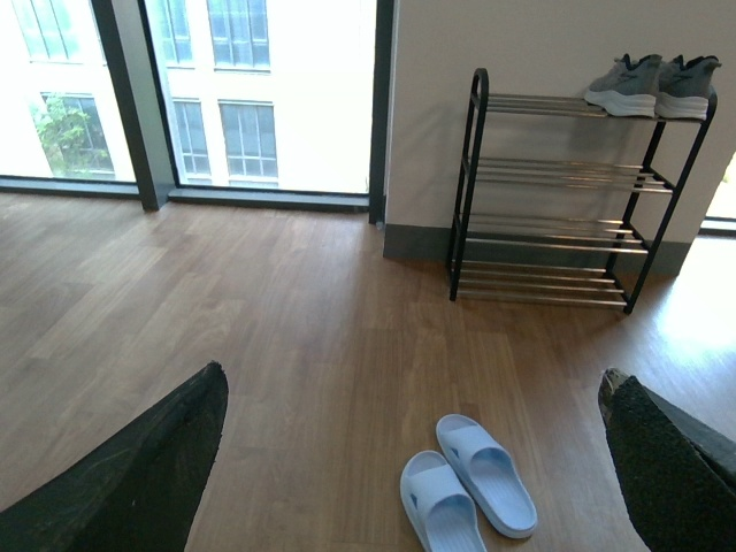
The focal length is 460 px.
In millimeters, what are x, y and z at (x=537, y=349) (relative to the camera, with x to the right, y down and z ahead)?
(372, 146, 1003)

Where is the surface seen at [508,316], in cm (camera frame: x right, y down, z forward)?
(33.7, 8.2, 109.4)

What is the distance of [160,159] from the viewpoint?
1.723 m

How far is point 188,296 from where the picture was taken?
1.184 metres

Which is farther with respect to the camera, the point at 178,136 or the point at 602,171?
the point at 178,136

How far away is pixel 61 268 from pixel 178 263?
0.335m

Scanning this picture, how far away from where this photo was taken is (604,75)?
1.076 m

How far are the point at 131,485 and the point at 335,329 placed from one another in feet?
3.265

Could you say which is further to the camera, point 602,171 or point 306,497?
point 602,171

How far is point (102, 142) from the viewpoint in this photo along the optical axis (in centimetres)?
186.5

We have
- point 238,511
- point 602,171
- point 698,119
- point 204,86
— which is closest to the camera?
point 238,511

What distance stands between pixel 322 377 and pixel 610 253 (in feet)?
2.962

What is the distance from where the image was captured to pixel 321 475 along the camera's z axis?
2.448ft

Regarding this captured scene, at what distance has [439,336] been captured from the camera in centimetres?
103.8

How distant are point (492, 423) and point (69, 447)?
2.459 ft

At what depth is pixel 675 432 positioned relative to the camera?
0.076 meters

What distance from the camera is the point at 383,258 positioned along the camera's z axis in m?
1.337

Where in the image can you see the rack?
(558, 173)
